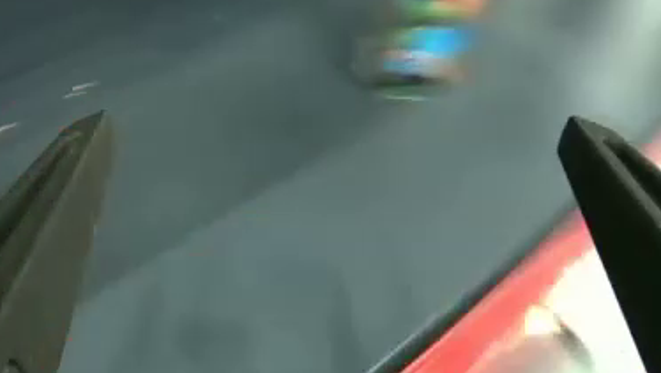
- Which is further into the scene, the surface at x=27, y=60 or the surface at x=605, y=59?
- My answer is the surface at x=605, y=59.
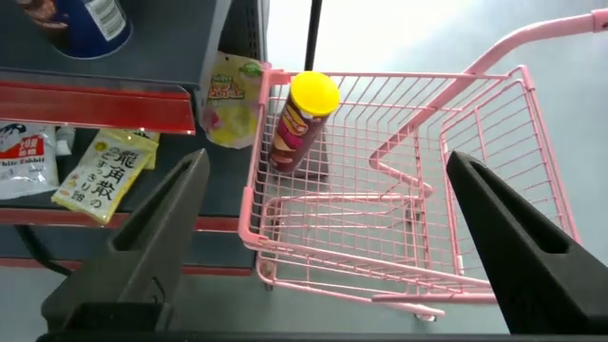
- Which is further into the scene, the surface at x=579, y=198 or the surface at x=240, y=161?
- My answer is the surface at x=579, y=198.
